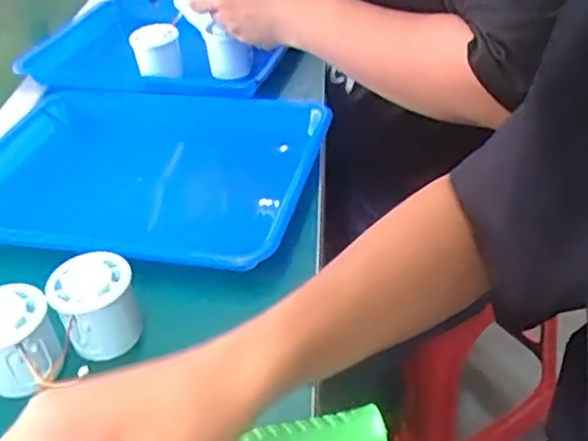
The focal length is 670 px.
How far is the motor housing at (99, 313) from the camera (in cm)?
46.9
